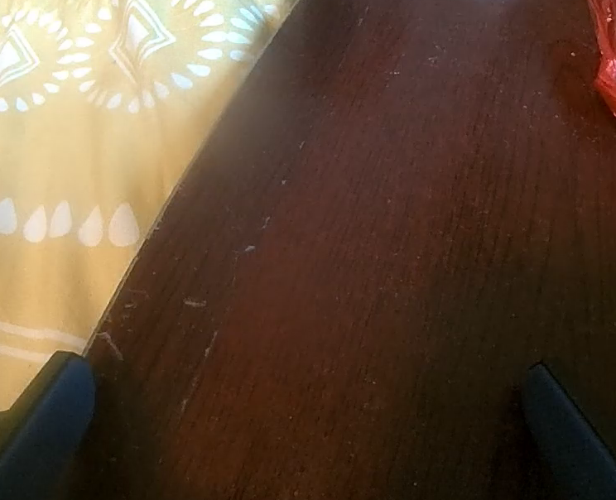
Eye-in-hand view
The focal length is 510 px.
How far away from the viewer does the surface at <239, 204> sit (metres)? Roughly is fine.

0.13 metres

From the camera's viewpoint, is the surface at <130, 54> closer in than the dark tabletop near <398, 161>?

no

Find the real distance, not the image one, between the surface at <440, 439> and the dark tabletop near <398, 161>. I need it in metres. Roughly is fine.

0.07 metres

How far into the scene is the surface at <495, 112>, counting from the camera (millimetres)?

148 millimetres

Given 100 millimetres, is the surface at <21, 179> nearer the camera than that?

no

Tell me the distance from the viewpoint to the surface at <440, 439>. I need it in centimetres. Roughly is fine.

9 centimetres

